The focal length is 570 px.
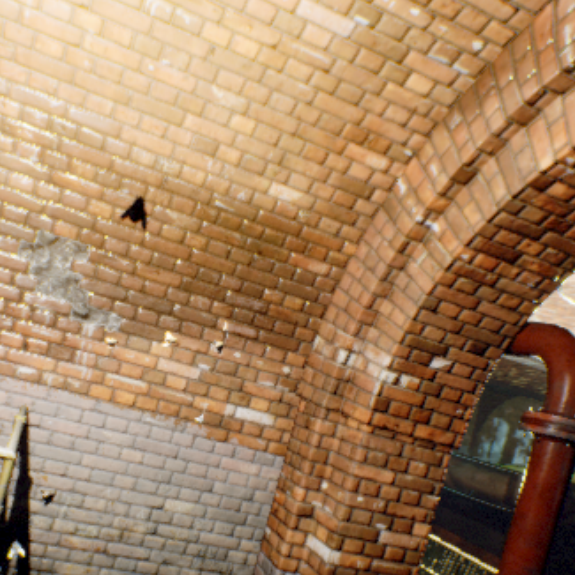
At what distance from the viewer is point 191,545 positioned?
3.70 meters

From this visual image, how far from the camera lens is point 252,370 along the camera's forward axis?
3.90m

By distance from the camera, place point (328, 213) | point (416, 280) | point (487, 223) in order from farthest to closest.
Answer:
point (328, 213) → point (416, 280) → point (487, 223)

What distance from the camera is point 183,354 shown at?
12.2ft

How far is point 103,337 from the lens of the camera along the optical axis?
3515 mm

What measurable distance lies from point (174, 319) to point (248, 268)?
59 centimetres

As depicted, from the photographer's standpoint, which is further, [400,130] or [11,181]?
[400,130]

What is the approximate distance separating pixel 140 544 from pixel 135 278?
5.91 ft

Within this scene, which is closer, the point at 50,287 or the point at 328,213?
the point at 50,287

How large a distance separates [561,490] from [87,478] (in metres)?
2.78

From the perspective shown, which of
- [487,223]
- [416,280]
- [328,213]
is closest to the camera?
[487,223]

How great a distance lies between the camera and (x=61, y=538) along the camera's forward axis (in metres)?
3.35

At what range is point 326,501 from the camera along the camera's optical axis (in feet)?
11.8

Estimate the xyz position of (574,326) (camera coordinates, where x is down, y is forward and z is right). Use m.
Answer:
(0.72, 9.86, 4.48)

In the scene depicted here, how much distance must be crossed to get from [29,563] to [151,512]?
0.86 meters

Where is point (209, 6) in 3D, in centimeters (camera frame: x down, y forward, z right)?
(-135, 298, -41)

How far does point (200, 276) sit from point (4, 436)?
5.32 ft

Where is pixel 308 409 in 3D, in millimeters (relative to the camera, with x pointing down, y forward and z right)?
(851, 3878, 135)

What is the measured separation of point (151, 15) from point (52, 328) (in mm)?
1816

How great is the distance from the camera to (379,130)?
3533mm

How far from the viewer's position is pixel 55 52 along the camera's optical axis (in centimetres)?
301

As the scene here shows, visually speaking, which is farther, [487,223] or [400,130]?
[400,130]

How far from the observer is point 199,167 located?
11.4ft
